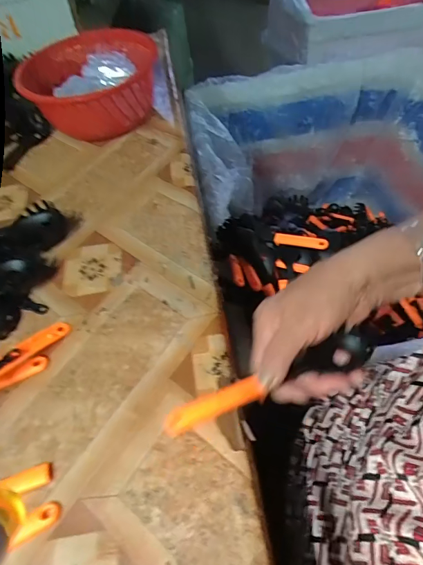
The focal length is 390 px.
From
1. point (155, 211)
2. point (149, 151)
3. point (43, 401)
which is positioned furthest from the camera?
point (149, 151)

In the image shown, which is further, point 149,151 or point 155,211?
point 149,151

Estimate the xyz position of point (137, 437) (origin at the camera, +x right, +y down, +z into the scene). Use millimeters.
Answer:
(-55, 116, 289)

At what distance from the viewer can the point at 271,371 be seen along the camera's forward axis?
0.297 meters

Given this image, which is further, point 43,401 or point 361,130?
point 361,130

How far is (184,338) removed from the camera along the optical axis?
1.103 ft

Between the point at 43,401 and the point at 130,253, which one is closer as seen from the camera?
the point at 43,401

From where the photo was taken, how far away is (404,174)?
1127 millimetres

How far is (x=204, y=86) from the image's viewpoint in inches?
41.60

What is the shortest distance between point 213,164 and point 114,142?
334mm

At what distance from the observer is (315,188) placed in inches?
49.38

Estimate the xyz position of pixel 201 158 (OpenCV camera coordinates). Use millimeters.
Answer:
(-21, -263, 826)

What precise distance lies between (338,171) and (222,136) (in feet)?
1.717

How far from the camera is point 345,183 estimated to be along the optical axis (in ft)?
4.269

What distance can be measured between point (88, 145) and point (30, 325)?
0.909ft

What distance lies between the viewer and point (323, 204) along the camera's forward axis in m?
1.339

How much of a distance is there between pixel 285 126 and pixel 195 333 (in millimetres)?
960

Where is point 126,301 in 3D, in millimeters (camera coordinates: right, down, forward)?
(-80, 18, 365)

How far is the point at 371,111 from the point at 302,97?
217mm

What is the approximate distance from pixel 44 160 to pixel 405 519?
0.538 m

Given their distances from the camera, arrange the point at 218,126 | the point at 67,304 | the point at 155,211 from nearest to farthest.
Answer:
the point at 67,304, the point at 155,211, the point at 218,126

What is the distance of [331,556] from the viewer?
0.929 feet

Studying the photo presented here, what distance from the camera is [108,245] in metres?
0.410
